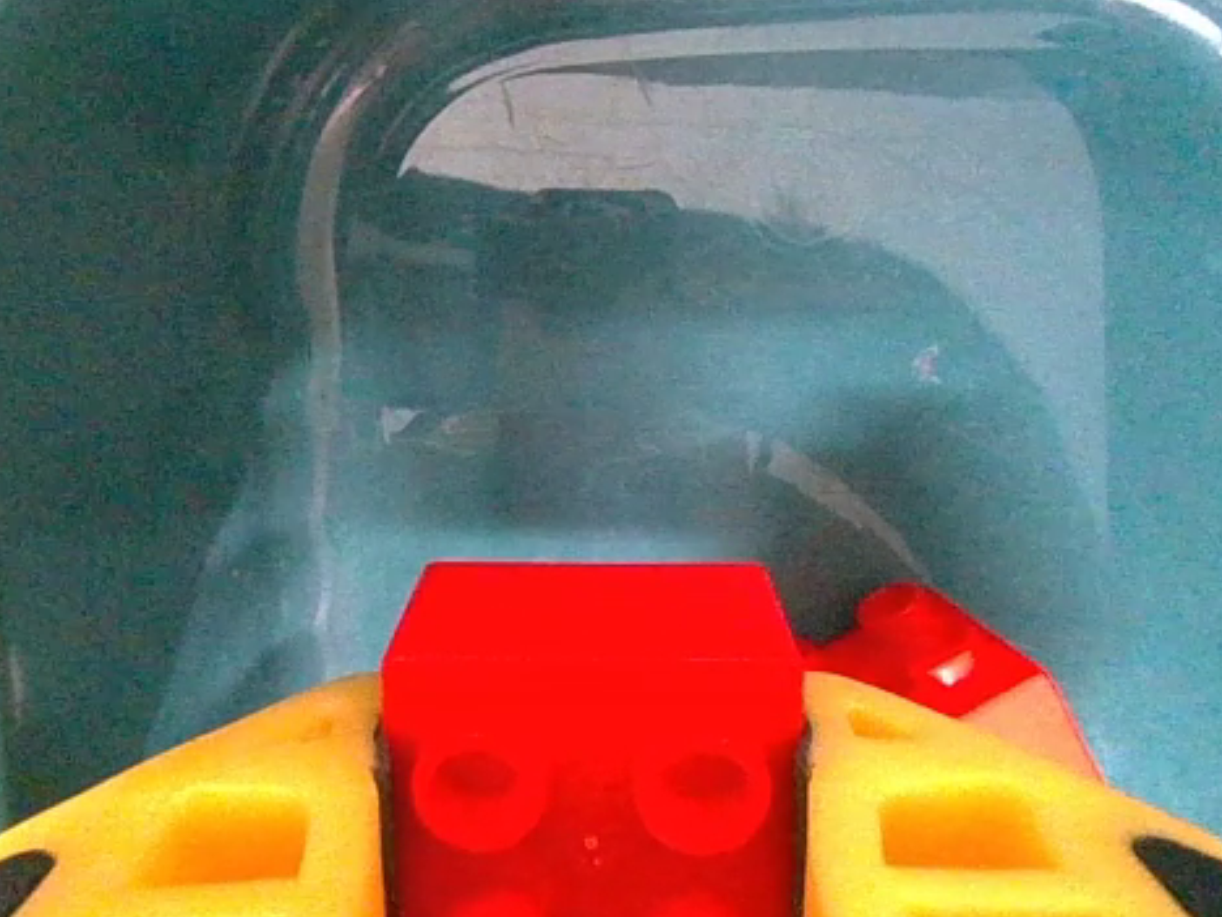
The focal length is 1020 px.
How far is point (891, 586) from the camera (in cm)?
13.4
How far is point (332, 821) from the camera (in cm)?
6.9
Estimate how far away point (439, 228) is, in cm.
13.4
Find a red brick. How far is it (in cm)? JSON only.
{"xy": [586, 685], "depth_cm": 7.5}
